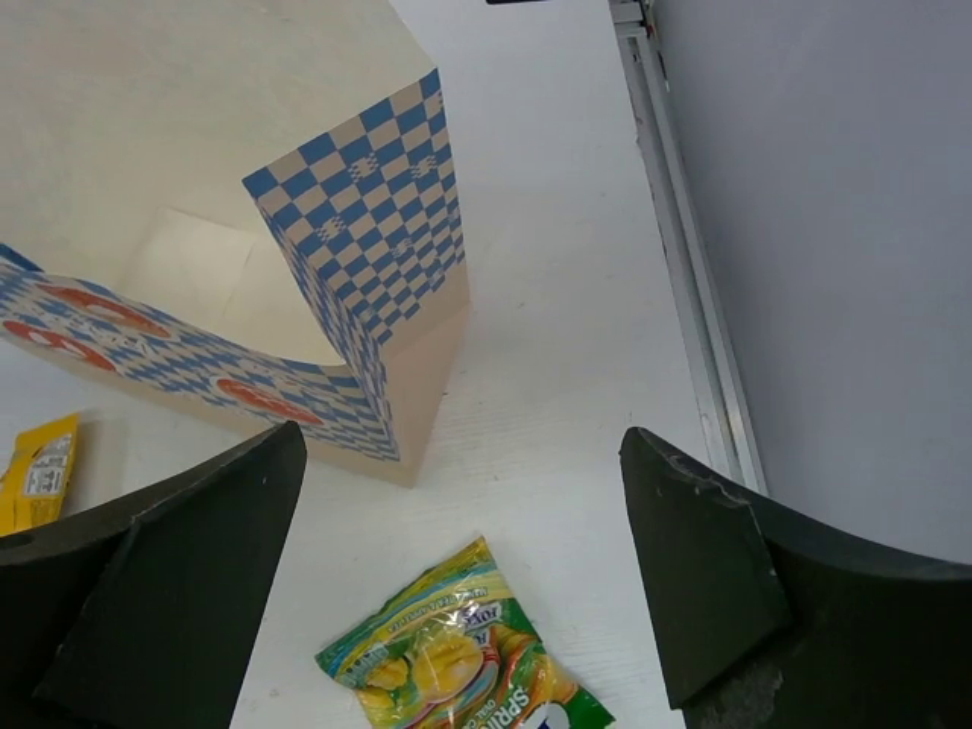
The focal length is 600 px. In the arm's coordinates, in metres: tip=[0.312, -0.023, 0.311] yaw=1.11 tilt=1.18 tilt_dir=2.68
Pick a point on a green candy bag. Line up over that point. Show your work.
Green candy bag: pixel (450, 656)
Spot straight below the gripper: (474, 514)
Error right in the image: about -0.013 m
Error up in the image: about -0.090 m
Image right, in the arm's axes = (cos(yaw), sin(yaw)) = (cos(1.11), sin(1.11)) = (0.445, 0.896)
Image up, in the arm's axes = (-sin(yaw), cos(yaw)) = (-0.896, 0.445)
Move = error right * image right + error up * image up = -0.013 * (0.445, 0.896) + (-0.090) * (-0.896, 0.445) = (0.075, -0.052) m
New position = tip + move = (0.312, -0.023) + (0.075, -0.052) = (0.387, -0.075) m
Distance to move = sqrt(0.075^2 + (-0.052)^2) = 0.091 m
Already lined up (within 0.02 m)? 0.091 >= 0.02, so no
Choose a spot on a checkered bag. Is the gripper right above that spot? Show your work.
Checkered bag: pixel (359, 204)
Spot straight below the gripper: (474, 514)
Error right in the image: about -0.046 m
Error up in the image: about 0.108 m
Image right, in the arm's axes = (cos(yaw), sin(yaw)) = (cos(1.11), sin(1.11)) = (0.445, 0.896)
Image up, in the arm's axes = (-sin(yaw), cos(yaw)) = (-0.896, 0.445)
Move = error right * image right + error up * image up = -0.046 * (0.445, 0.896) + 0.108 * (-0.896, 0.445) = (-0.117, 0.007) m
New position = tip + move = (0.312, -0.023) + (-0.117, 0.007) = (0.195, -0.016) m
Distance to move = sqrt((-0.117)^2 + 0.007^2) = 0.117 m
Lined up (within 0.02 m)? 0.117 >= 0.02, so no
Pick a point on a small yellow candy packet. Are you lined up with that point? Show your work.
Small yellow candy packet: pixel (35, 479)
Spot straight below the gripper: (474, 514)
Error right in the image: about -0.298 m
Error up in the image: about 0.017 m
Image right, in the arm's axes = (cos(yaw), sin(yaw)) = (cos(1.11), sin(1.11)) = (0.445, 0.896)
Image up, in the arm's axes = (-sin(yaw), cos(yaw)) = (-0.896, 0.445)
Move = error right * image right + error up * image up = -0.298 * (0.445, 0.896) + 0.017 * (-0.896, 0.445) = (-0.148, -0.259) m
New position = tip + move = (0.312, -0.023) + (-0.148, -0.259) = (0.164, -0.282) m
Distance to move = sqrt((-0.148)^2 + (-0.259)^2) = 0.298 m
Lined up (within 0.02 m)? 0.298 >= 0.02, so no
